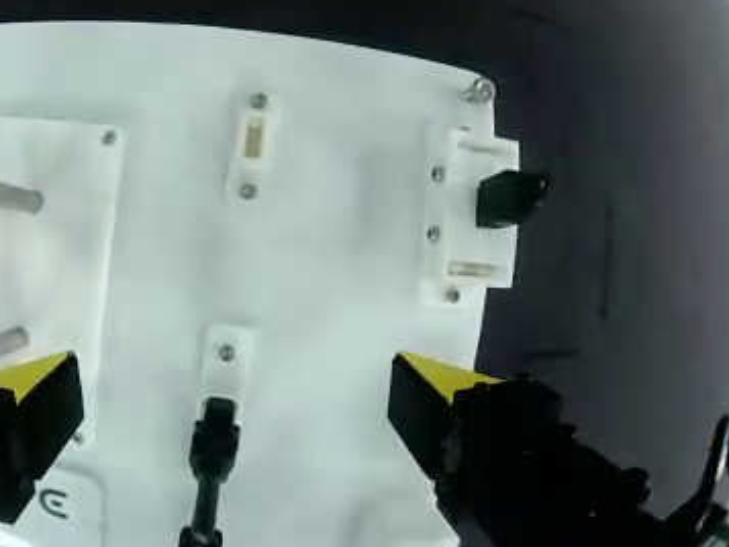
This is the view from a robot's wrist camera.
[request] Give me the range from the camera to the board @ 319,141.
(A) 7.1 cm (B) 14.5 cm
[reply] (B)
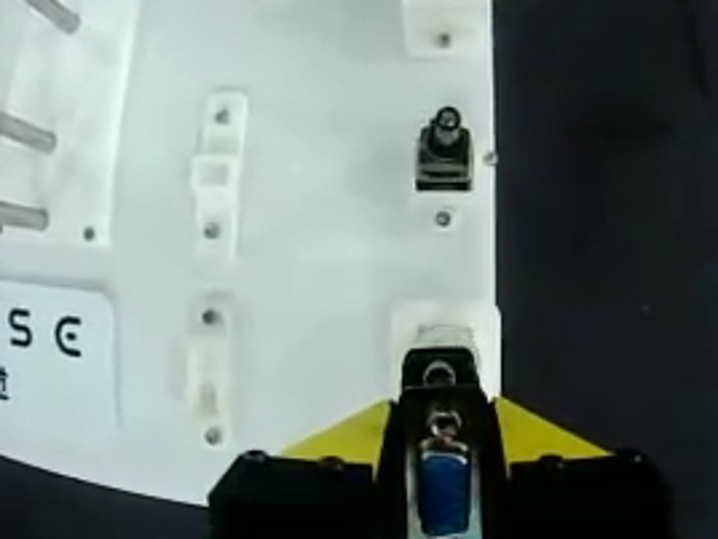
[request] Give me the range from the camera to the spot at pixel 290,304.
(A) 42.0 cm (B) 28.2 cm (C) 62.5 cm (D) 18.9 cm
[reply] (D)
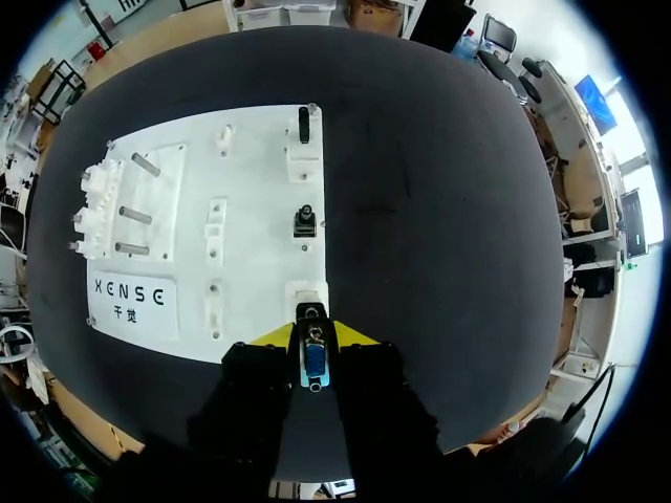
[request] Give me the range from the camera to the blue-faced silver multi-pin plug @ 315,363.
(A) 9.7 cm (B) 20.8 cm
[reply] (A)
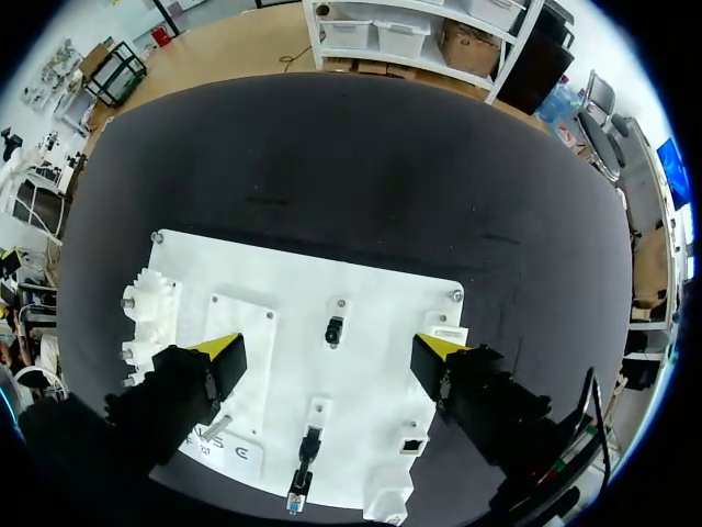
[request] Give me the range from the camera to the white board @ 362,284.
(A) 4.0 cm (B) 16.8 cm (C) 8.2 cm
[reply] (B)
